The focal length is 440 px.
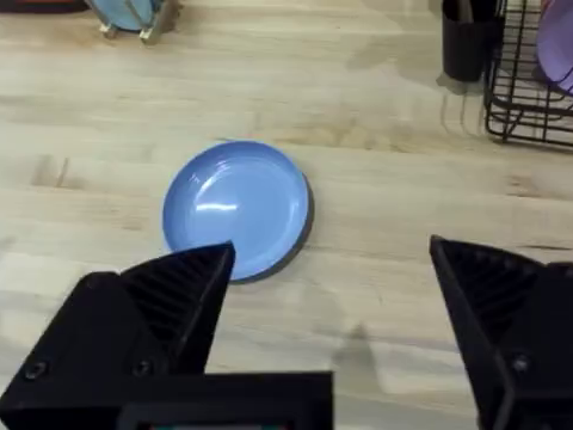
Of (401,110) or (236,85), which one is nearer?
(401,110)

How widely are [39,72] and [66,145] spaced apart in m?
0.152

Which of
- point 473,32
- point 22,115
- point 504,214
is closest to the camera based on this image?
point 473,32

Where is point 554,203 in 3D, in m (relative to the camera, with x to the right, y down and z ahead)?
(0.302, -0.013, 0.467)

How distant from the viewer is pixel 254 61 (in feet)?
2.043

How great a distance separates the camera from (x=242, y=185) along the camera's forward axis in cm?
55.0

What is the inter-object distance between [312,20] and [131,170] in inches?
12.99

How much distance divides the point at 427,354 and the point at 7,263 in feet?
1.699

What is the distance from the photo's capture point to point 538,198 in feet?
1.551

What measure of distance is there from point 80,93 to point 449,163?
20.84 inches

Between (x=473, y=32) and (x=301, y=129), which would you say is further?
(x=301, y=129)

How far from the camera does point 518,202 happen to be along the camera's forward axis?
0.476 metres

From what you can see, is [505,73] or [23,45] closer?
[505,73]

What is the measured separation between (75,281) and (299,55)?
412 millimetres

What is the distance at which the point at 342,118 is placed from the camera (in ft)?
1.842

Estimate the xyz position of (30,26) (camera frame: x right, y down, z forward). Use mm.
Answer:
(-409, -303, 737)

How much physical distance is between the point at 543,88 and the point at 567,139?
73 millimetres

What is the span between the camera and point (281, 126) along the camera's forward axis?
575 millimetres

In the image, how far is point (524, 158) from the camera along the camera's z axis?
0.493 meters

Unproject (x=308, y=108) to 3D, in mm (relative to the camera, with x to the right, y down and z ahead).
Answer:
(30, -142, 577)

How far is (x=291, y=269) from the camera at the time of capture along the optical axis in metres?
0.504

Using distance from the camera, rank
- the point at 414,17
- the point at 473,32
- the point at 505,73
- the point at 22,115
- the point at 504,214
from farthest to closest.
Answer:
1. the point at 22,115
2. the point at 414,17
3. the point at 505,73
4. the point at 504,214
5. the point at 473,32

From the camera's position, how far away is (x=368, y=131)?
0.547 meters
